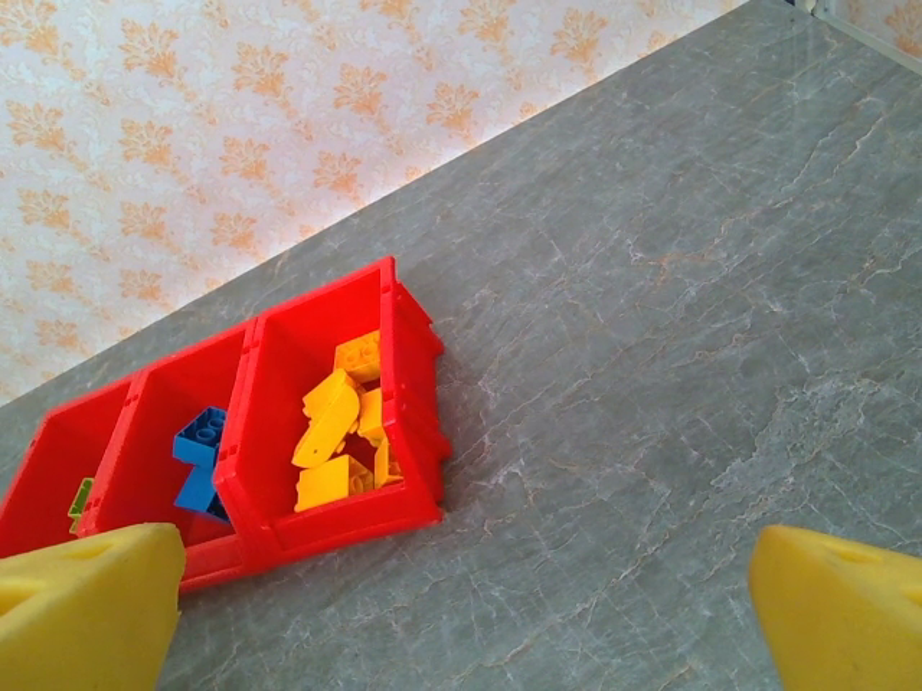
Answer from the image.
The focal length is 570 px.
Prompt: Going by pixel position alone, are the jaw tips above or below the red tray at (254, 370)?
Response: In the 2D image, the jaw tips are below the red tray at (254, 370).

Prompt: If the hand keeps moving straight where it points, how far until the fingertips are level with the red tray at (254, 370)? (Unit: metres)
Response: 0.273 metres.

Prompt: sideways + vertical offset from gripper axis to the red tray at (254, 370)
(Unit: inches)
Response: It's 5.8 inches left and 4.6 inches down in the gripper's frame.

